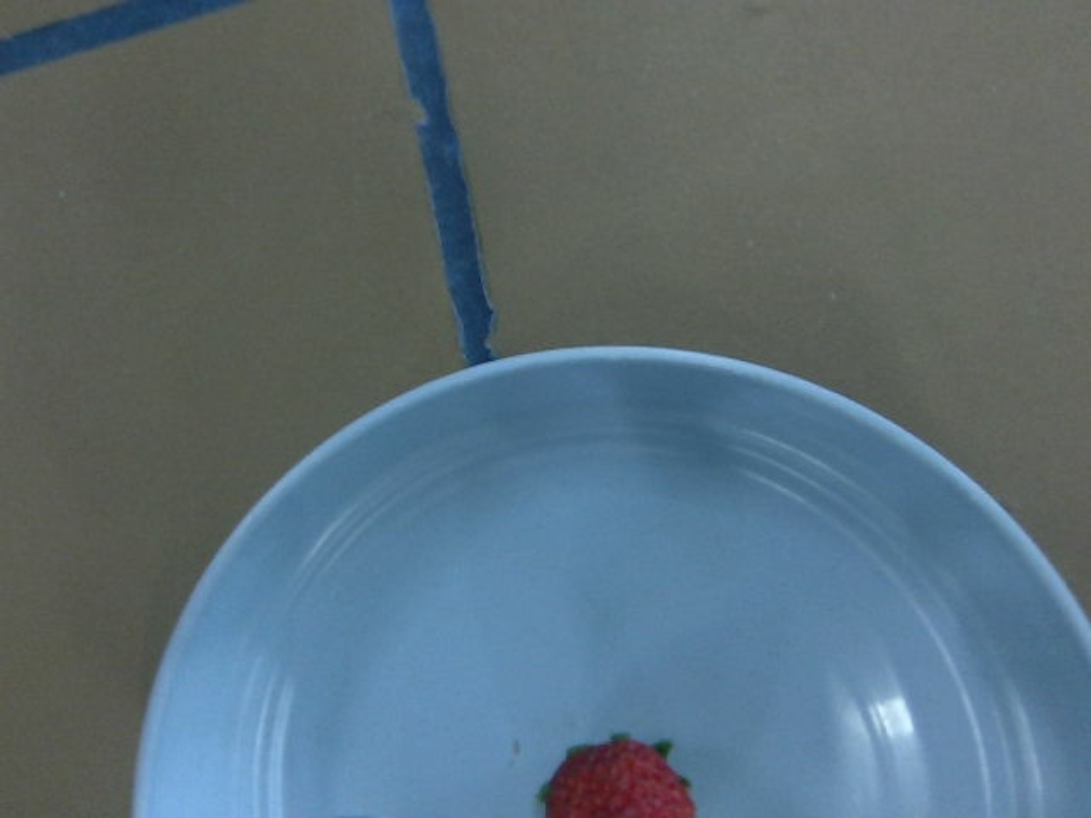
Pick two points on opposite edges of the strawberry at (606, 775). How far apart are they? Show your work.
Physical size: about 2.8 cm
Edges: (553, 775), (681, 775)
Size in pixels = 681 - 553 = 128 px
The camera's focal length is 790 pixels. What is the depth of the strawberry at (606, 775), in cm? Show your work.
Distance = focal length * physical size / size in pixels = 790 * 2.8 / 128 = 17.3 cm
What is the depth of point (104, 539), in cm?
19.7
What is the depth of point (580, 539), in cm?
17.7
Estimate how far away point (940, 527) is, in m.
0.161
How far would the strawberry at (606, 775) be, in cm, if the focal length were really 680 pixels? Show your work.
Distance = focal length * physical size / size in pixels = 680 * 2.8 / 128 = 14.9 cm
